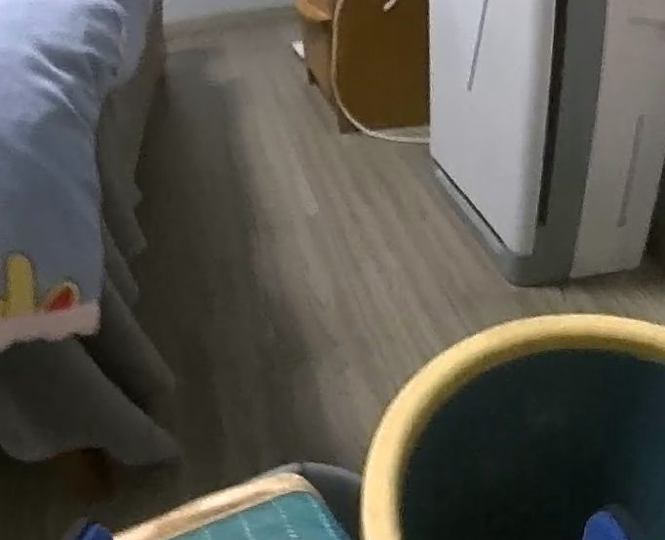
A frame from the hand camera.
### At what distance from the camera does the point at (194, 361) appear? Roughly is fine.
Around 0.74 m.

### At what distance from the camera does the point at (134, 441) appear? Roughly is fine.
Around 0.52 m.

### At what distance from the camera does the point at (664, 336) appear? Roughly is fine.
Around 0.33 m.

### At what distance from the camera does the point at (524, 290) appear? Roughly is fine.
Around 0.82 m.

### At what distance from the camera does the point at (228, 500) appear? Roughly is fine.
Around 0.29 m.

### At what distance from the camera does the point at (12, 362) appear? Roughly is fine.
Around 0.42 m.

